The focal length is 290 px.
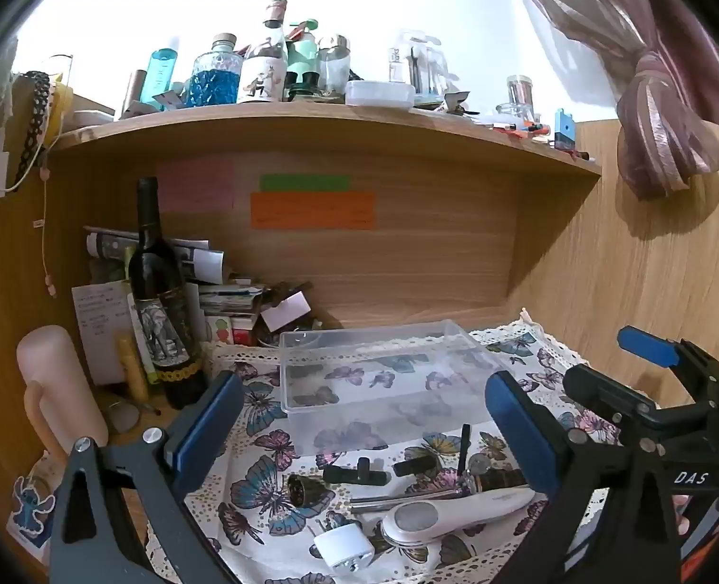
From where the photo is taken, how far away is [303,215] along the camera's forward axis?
18.37 inches

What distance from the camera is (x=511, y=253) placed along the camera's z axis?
57.4 centimetres

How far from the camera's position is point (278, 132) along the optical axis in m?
0.29

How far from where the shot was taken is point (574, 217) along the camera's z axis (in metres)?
0.39

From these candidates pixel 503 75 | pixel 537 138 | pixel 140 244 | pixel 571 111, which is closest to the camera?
pixel 140 244

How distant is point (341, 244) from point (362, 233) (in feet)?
0.13

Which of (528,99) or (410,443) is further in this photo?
(528,99)

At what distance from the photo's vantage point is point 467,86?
45.9 centimetres

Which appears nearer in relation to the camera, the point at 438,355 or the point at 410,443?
the point at 410,443

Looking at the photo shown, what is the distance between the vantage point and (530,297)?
523mm

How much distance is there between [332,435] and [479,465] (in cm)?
16.1

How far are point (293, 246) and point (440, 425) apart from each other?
355 mm

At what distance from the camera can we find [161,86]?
248 mm

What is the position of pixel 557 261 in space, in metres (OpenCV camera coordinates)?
(0.363, -0.055, 0.445)

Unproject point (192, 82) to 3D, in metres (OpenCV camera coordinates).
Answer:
(-0.184, -0.228, 0.218)

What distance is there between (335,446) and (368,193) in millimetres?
388

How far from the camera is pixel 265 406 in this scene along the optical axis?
13.10 inches

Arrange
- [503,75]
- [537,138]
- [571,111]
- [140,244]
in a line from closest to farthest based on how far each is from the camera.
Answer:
[140,244] → [537,138] → [571,111] → [503,75]

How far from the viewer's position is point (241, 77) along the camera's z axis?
0.758 ft

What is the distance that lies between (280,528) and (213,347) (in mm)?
263

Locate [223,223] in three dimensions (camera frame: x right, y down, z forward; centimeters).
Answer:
(-22.7, -11.3, 43.9)

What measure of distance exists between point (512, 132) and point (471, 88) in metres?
0.29

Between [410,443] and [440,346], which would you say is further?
[440,346]
